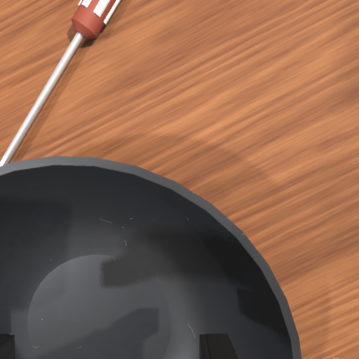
Operator: Report the depth value at the bowl at <95, 267>.
Robot: Around 15.1 centimeters
Operator: At what distance from the camera does the screwdriver at <83, 27> appear?
Robot: Around 13.6 centimeters
Operator: I want to know how far point <108, 32> is from the camera.
Robot: Around 14.8 centimeters
Operator: What distance separates point <289, 39> from the camera?
Robot: Around 15.0 centimeters
Operator: What's the camera's distance to point <76, 50>?
Robot: Around 14.8 centimeters
Operator: What's the distance from my viewpoint to point <304, 222>?
Robot: Around 15.6 centimeters
